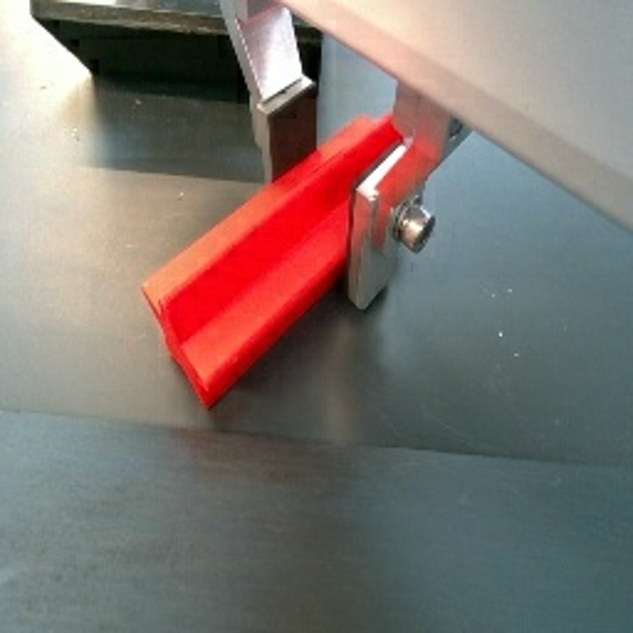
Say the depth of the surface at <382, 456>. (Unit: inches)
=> 4.0
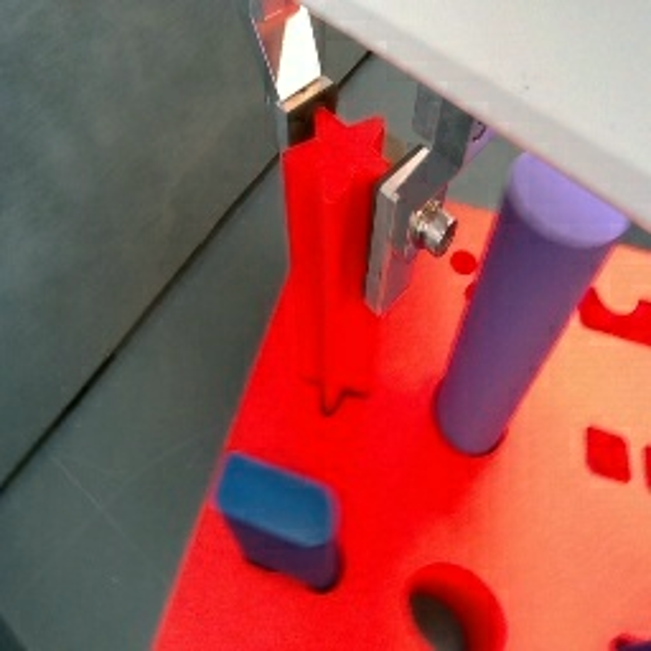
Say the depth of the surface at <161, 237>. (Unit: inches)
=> 11.5
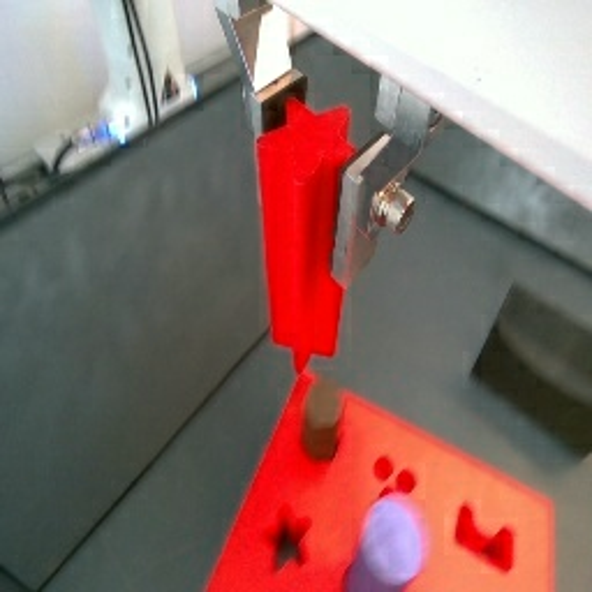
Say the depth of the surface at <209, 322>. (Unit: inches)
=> 16.0
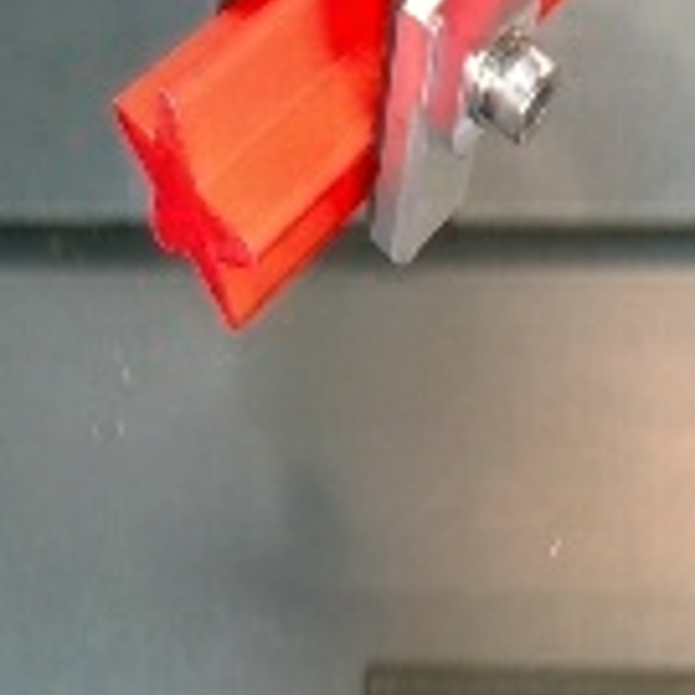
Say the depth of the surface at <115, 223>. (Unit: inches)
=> 10.6
